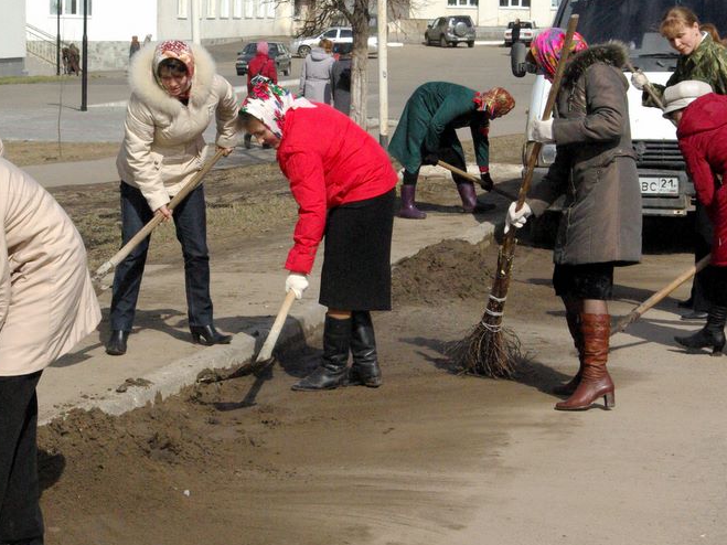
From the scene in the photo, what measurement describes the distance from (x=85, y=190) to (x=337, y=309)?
36.5 feet

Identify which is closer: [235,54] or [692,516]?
[692,516]

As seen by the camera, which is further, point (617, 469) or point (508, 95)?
point (508, 95)

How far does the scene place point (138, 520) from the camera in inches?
204

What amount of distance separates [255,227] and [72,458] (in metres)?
7.03

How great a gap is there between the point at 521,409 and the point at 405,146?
6.45m

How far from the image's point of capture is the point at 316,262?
1040cm

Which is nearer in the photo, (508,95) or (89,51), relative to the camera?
(508,95)

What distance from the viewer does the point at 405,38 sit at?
2776 inches

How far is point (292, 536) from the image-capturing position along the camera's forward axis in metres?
5.04

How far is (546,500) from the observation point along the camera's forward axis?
18.0 feet

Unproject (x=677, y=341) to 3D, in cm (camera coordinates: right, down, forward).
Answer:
(191, 42, 839)

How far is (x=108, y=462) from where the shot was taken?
5.73 metres

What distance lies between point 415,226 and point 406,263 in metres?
2.23

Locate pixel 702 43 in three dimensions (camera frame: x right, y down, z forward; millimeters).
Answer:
(2336, -1580, 9579)

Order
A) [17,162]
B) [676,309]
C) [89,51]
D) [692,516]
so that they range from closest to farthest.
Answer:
[692,516], [676,309], [17,162], [89,51]

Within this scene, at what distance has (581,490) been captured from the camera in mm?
5624

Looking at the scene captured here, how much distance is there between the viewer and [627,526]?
5.20 meters

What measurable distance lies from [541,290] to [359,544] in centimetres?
550

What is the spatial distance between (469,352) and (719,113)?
2050 mm

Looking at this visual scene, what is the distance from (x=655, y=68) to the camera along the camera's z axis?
12286 millimetres

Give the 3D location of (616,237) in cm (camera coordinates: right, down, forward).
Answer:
(123, -17, 673)

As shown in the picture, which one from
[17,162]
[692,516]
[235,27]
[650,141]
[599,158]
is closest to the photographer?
[692,516]
